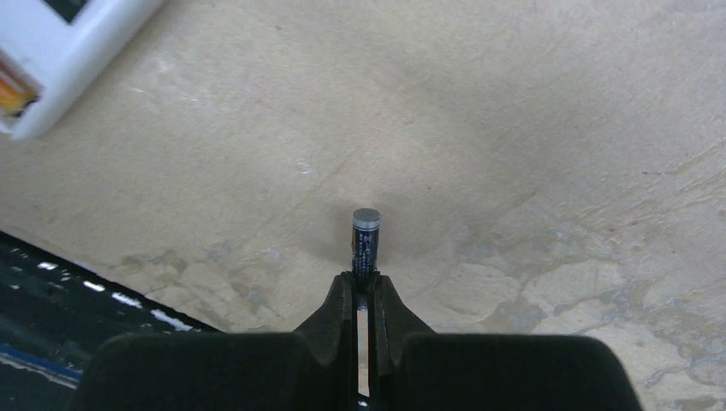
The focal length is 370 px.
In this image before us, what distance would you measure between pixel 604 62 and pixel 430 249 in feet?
0.306

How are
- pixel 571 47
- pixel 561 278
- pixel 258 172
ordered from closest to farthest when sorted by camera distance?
pixel 571 47 → pixel 258 172 → pixel 561 278

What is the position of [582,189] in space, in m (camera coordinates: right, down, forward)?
(0.085, -0.008, 0.147)

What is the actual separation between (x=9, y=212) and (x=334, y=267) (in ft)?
0.448

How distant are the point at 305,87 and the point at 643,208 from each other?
143 millimetres

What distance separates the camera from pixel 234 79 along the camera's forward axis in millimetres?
129

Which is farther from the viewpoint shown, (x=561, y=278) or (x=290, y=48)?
(x=561, y=278)

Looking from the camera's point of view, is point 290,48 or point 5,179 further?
point 5,179

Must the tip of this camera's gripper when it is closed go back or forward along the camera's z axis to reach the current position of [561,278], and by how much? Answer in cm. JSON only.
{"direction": "forward", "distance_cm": 1.9}

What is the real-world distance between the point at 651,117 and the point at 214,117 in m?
0.160

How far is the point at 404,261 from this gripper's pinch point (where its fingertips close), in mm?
23

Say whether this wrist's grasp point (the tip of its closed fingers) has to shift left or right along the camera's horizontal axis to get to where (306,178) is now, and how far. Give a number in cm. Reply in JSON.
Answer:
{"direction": "left", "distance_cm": 2.3}

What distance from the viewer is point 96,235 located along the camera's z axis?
0.158 m

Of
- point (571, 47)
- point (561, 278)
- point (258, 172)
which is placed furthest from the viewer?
point (561, 278)

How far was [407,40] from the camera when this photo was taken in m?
0.123

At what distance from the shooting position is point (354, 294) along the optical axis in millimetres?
114

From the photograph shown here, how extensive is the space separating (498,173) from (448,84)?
40mm

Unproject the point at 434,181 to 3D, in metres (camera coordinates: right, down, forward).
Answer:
(0.025, -0.012, 0.146)

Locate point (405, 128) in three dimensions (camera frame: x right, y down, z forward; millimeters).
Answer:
(13, -30, 137)

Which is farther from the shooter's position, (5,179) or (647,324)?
(647,324)

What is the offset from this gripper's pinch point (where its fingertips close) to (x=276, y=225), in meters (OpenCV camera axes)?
(-0.037, -0.020, 0.007)

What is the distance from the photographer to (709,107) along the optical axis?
0.133 meters

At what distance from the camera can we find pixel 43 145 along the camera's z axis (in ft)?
0.459

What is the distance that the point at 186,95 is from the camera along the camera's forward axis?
13.2cm

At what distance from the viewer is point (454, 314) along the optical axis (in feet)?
0.579

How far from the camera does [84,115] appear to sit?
13.5cm
